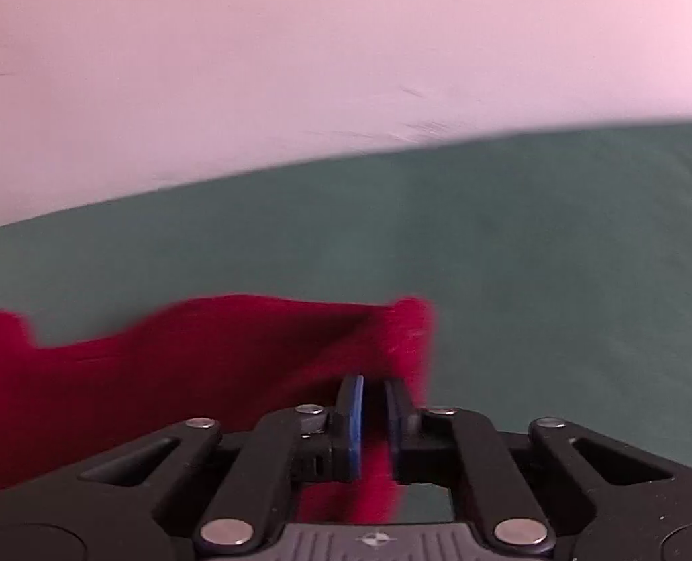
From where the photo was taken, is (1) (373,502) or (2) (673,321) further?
(2) (673,321)

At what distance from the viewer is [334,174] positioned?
0.290 meters

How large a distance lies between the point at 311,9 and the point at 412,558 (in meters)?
0.271

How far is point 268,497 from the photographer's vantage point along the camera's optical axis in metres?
0.067

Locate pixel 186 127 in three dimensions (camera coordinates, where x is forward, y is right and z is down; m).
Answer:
(0.315, -0.105, -0.099)

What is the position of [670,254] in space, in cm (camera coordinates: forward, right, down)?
(18.8, 13.9, -1.1)

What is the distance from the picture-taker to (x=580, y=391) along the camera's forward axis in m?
0.157

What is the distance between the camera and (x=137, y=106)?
1.005 feet

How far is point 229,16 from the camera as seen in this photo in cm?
26.0

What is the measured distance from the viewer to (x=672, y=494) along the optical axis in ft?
0.190

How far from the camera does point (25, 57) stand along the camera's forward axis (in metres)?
0.283

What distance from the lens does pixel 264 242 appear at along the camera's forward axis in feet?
0.846

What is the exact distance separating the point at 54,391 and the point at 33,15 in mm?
249

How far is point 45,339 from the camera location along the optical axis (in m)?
0.243

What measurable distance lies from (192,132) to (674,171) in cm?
29.0

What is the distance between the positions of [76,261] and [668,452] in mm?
323

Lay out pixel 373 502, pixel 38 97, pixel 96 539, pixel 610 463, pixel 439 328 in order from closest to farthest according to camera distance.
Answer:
pixel 96 539 → pixel 610 463 → pixel 373 502 → pixel 439 328 → pixel 38 97

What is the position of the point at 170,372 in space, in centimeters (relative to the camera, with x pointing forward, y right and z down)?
(17.9, -6.5, 3.4)

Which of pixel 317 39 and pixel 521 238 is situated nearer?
pixel 521 238

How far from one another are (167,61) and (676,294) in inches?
11.84

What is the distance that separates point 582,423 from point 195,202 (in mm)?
248

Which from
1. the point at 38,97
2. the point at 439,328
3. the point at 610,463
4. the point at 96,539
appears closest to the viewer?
the point at 96,539

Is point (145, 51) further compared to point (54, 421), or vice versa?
point (145, 51)
